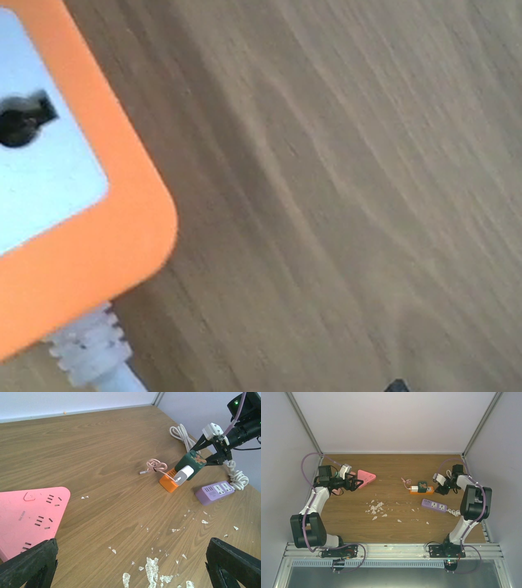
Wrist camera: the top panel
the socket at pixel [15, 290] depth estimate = 87 mm
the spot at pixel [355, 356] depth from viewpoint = 137 mm
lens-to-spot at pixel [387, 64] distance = 143 mm
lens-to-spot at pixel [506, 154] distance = 148 mm
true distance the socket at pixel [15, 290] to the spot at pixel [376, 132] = 85 mm
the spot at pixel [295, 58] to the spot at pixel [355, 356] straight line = 64 mm
